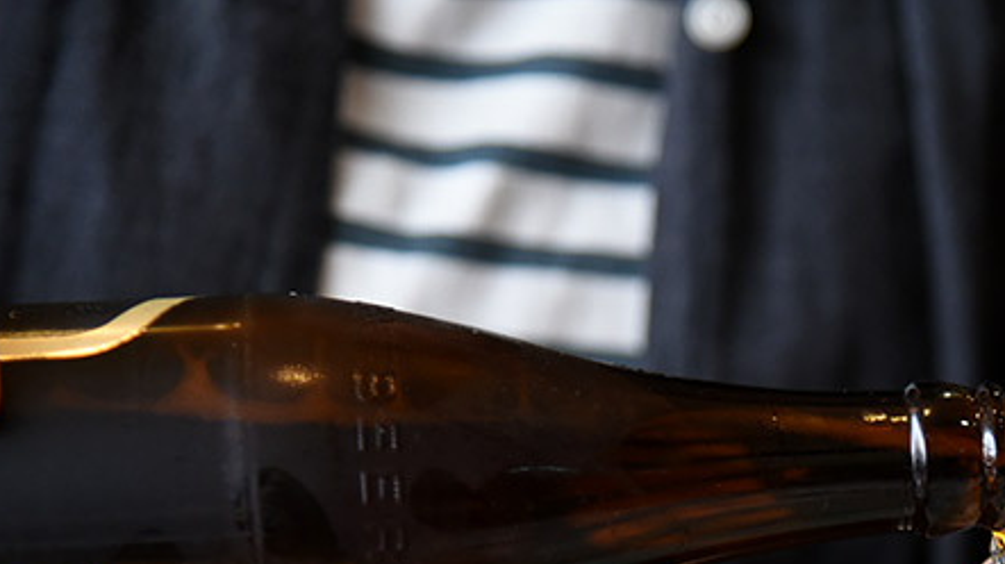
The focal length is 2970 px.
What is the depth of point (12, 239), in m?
0.652
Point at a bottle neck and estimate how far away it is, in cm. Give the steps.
Location: (960, 458)
Opposite edges: (953, 387), (967, 526)
Size in pixels = √((967 - 953)² + (526 - 387)²) = 140 px
True size ≈ 2.4 cm
Depth = focal length · true size / size in pixels = 2970 · 2.4 / 140 = 50.9 cm
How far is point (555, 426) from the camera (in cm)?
53.1
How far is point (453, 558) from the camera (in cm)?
52.3
